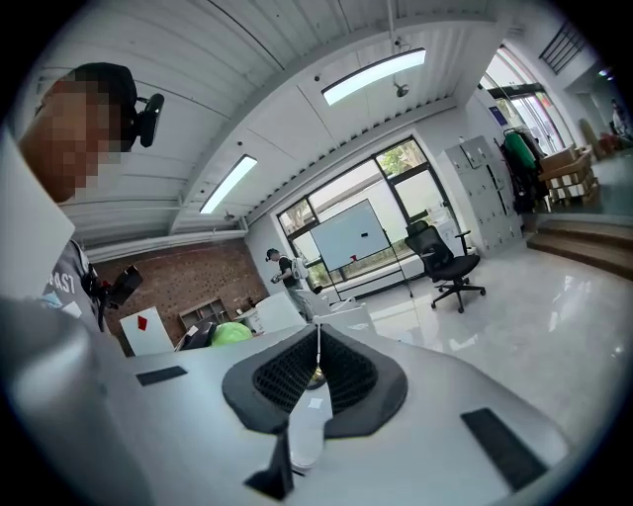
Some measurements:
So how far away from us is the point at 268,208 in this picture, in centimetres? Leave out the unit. 331
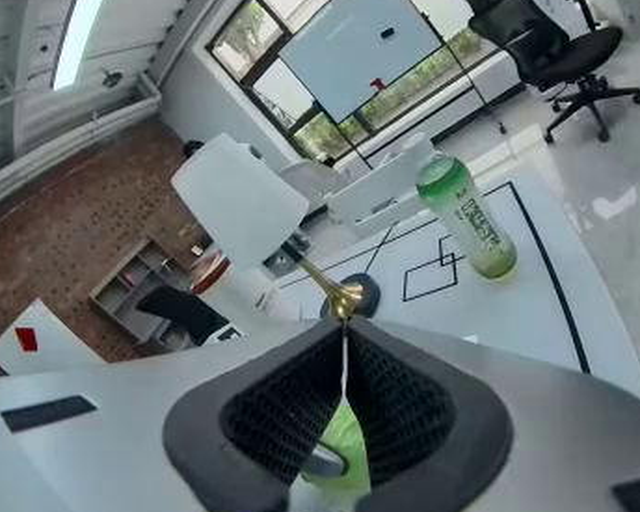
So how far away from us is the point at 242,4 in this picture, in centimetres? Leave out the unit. 226
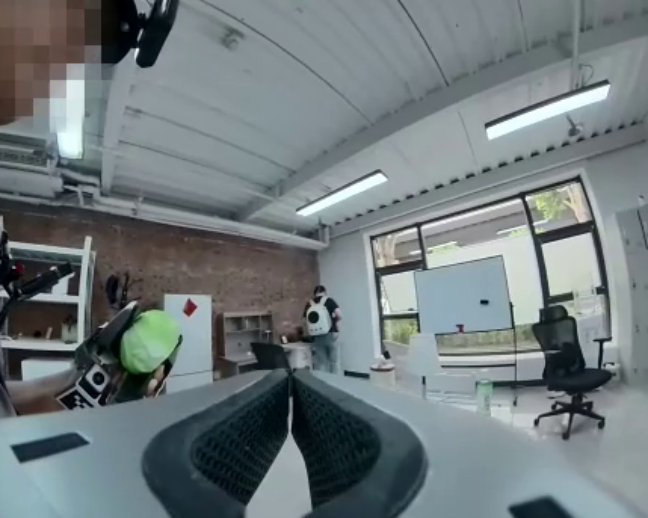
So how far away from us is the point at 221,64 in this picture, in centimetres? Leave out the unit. 113
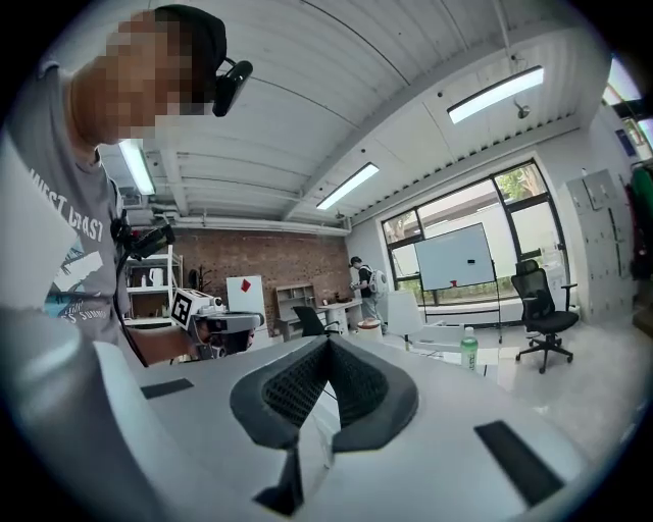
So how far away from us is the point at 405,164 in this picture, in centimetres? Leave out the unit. 212
